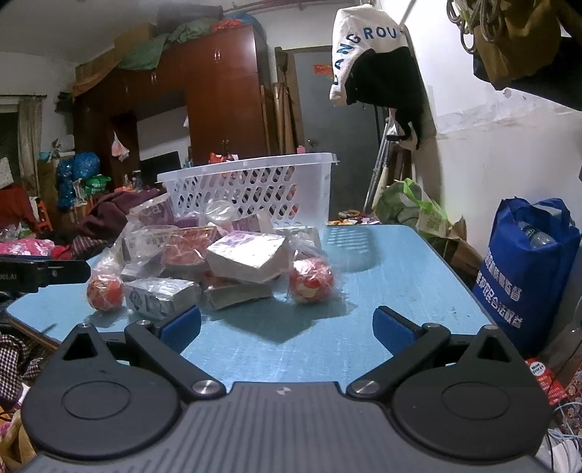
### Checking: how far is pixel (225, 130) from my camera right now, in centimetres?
Approximately 238.8 centimetres.

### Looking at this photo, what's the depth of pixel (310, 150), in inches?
The depth is 104.1 inches.

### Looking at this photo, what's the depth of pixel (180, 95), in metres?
Approximately 2.426 metres.

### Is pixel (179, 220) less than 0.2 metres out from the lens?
no

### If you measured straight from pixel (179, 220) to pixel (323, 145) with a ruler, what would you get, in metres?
Best guess: 2.497 metres.

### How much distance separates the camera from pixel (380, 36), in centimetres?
105.9 centimetres or so.

